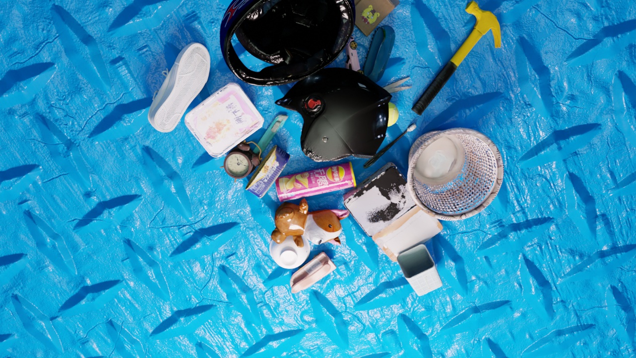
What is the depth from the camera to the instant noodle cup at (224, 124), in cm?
118.4
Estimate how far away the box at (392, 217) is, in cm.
125.6
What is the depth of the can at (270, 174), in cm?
122.1
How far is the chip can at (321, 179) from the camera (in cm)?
123.0
